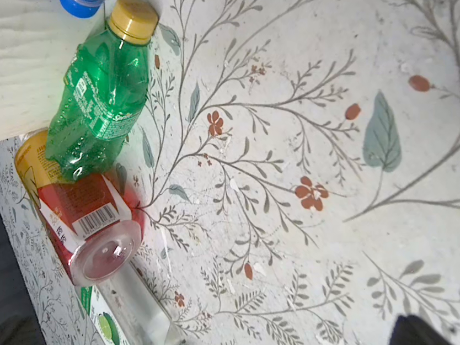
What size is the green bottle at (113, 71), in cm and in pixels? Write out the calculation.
Physical size ≈ 15.6 cm
Edge pixels: (63, 175), (147, 2)
Apparent size = √((147 - 63)² + (175 - 2)²) = 192 px
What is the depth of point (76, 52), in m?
0.288
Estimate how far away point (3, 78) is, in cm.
27.3
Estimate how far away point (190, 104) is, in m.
0.256
